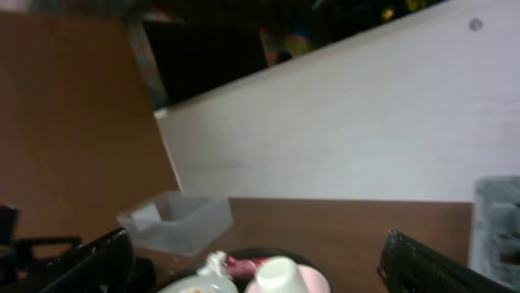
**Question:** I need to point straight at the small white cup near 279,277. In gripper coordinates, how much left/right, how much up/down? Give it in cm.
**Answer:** To line the gripper up with the small white cup near 279,277 in its own frame, it should move 2.6 cm to the right and 21.3 cm down.

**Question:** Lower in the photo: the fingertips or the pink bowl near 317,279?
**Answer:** In the photo, the pink bowl near 317,279 appears lower than the fingertips.

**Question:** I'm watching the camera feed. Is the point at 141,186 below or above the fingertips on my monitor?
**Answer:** The point at 141,186 appears above the fingertips in the photo.

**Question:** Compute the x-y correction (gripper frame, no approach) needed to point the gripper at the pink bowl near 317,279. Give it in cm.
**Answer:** In the gripper's own frame, pointing the fingers straight at the pink bowl near 317,279 calls for a shift of 7.8 cm to the right and 23.7 cm down.

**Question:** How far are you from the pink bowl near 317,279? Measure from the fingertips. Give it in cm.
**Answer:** Around 30.4 cm, I'd say.

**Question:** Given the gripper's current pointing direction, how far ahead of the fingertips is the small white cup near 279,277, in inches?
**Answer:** Around 6.2 in forward.

